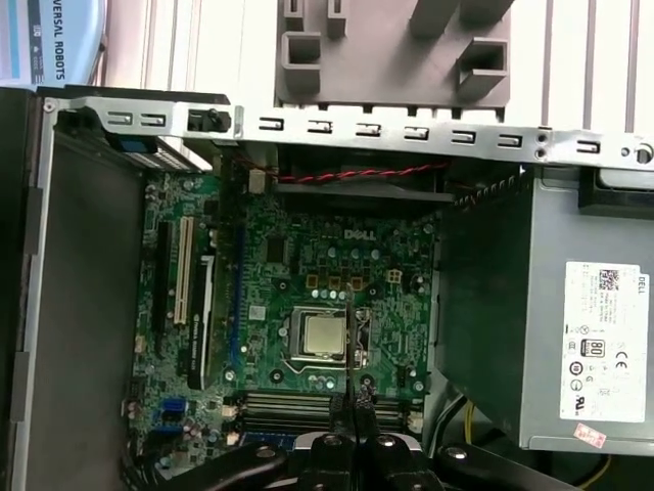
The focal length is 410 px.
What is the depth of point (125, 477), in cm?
29.1
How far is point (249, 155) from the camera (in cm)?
22.2
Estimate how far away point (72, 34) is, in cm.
31.9
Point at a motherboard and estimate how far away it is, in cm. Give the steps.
Position in the image: (246, 280)
Edges: (138, 313), (427, 342)
Size in the image = √((427 − 138)² + (342 − 313)²) = 290 px
Real size ≈ 24.2 cm
Depth = focal length × real size ÷ size in the image = 410 × 24.2 ÷ 290 = 34.2 cm
